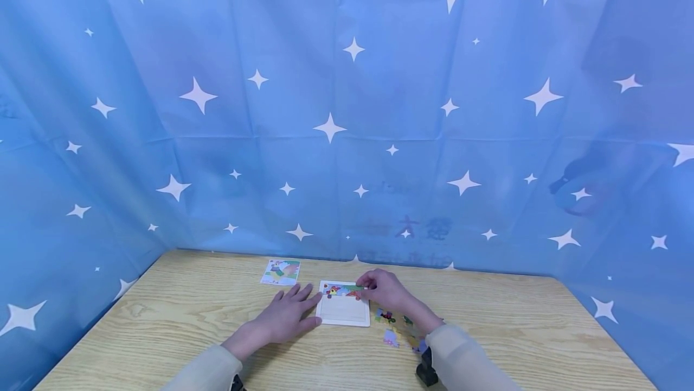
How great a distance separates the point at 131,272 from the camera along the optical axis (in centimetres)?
57.5

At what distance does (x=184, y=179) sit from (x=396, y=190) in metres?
0.442

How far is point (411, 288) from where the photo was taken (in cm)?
58.4

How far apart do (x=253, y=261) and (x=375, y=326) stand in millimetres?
331

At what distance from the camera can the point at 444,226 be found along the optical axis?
59.5cm

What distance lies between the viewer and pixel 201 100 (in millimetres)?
452

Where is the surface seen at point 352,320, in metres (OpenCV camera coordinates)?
(0.025, 0.274, 0.506)

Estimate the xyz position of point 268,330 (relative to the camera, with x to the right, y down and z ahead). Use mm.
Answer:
(-111, 235, 401)

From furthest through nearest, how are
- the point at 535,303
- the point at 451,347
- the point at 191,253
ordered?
1. the point at 191,253
2. the point at 535,303
3. the point at 451,347

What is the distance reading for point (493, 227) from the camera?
0.580m

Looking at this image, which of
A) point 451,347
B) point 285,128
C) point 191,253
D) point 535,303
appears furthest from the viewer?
point 191,253

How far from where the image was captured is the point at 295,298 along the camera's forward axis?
1.677 ft

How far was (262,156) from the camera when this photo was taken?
1.689 feet

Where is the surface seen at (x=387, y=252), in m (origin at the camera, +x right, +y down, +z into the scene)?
(0.118, 0.157, 0.633)

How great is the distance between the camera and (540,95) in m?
0.439

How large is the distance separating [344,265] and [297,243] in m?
0.131

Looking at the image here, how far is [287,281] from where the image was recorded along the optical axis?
1.919ft

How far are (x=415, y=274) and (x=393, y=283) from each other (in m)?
0.152

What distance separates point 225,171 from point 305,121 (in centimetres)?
20.5

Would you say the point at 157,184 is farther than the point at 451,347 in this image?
Yes

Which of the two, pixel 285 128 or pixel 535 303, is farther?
pixel 535 303

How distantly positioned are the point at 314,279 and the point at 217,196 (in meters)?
0.302

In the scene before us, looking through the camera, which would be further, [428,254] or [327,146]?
[428,254]
